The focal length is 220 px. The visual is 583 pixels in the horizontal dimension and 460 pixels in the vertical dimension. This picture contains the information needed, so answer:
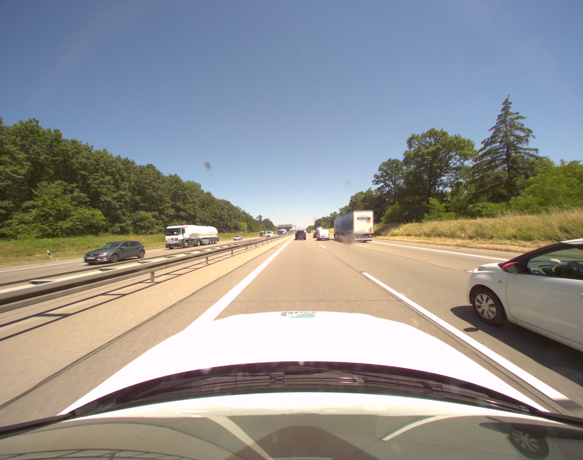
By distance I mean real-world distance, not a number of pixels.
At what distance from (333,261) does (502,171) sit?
84.8ft

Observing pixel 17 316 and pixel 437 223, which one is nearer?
pixel 17 316

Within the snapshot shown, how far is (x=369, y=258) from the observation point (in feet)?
38.5

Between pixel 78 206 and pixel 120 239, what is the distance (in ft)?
35.1

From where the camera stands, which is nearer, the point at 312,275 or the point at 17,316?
the point at 17,316

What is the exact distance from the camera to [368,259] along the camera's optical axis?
449 inches

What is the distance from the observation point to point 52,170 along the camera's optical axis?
33.3 metres

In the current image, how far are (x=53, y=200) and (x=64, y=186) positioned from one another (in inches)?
158

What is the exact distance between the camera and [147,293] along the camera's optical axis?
5769 millimetres

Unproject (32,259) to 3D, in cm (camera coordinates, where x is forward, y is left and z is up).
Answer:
(1976, 2382, -279)

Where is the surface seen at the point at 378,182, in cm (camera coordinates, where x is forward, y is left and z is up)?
(6166, -2339, 1299)

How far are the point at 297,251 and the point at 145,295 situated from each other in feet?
38.3

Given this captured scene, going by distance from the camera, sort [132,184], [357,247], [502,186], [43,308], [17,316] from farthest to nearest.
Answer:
1. [132,184]
2. [502,186]
3. [357,247]
4. [43,308]
5. [17,316]

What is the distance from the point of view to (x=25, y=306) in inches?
133

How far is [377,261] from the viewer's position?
10.8 metres

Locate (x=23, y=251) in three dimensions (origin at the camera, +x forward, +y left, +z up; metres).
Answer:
(20.14, 25.09, -2.05)

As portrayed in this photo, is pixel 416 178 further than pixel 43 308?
Yes

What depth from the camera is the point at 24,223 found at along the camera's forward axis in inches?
1196

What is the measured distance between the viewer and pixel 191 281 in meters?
6.98

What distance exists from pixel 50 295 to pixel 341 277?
22.0ft

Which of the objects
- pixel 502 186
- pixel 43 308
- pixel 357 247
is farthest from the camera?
pixel 502 186

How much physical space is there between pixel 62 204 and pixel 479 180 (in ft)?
189

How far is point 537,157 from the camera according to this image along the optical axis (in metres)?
24.5
